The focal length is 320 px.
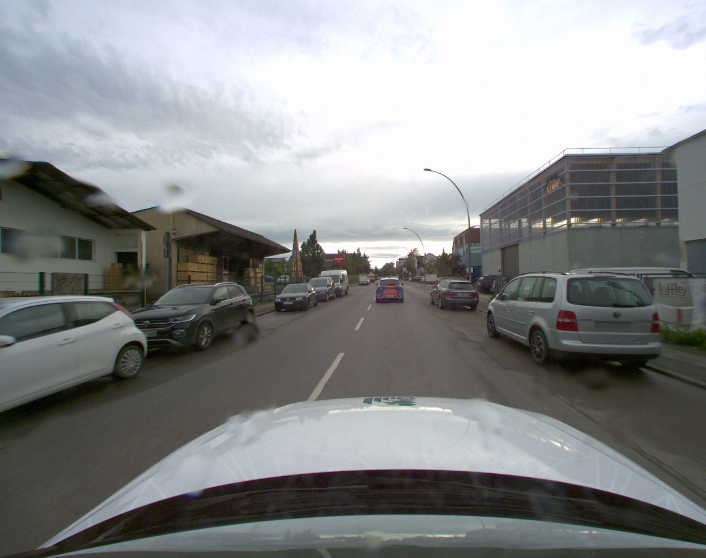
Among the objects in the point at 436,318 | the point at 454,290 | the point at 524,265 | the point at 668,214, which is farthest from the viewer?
the point at 524,265

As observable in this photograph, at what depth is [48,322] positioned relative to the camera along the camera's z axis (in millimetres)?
5871

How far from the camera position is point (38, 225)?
17.8 m

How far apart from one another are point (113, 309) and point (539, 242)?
36821 mm

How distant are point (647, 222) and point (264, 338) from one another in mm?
34350

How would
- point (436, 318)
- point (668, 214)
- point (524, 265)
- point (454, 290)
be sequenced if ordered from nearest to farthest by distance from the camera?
point (436, 318), point (454, 290), point (668, 214), point (524, 265)

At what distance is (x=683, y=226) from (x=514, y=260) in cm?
2322

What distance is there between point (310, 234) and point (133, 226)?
29.7 metres

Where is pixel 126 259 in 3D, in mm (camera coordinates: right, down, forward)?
(-14257, -1213, 21984)

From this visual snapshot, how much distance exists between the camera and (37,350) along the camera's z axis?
14.5 ft

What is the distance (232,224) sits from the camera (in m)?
35.6

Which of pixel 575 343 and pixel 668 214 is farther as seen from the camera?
pixel 668 214

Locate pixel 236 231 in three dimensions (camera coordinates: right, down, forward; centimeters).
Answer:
(-1030, -424, 2991)

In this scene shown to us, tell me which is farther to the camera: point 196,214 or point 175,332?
point 196,214

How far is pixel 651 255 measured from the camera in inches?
1031

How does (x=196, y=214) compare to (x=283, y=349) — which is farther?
(x=196, y=214)

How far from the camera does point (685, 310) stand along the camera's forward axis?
6260 millimetres

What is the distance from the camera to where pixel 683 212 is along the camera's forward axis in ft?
56.8

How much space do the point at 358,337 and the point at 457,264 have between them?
61.4 metres

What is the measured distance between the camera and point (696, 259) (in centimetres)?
1657

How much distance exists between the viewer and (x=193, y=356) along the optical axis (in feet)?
24.1

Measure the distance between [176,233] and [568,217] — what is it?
109 feet

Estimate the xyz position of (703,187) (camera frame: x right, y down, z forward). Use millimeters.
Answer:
(19972, -5129, 16079)
